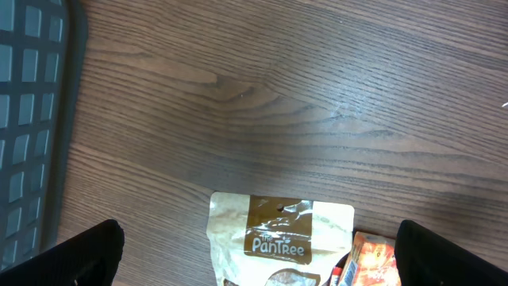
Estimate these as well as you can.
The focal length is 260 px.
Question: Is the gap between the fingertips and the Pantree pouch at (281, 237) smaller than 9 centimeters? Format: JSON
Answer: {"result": false}

